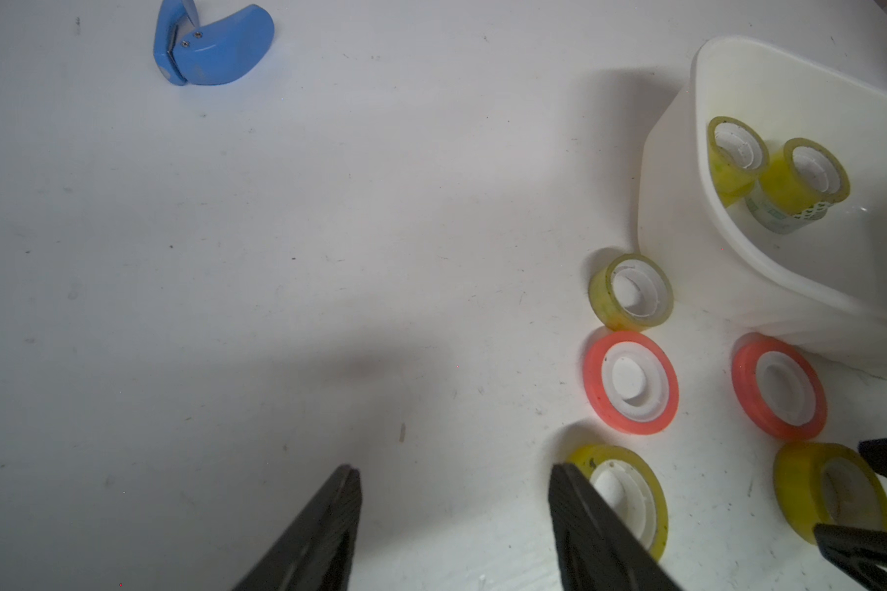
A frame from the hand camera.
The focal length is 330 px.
gripper to the yellow roll at pixel <624, 497> move?? left right up down fwd back Answer: right: 3.2 inches, then down: 2.8 inches, then forward: 1.5 inches
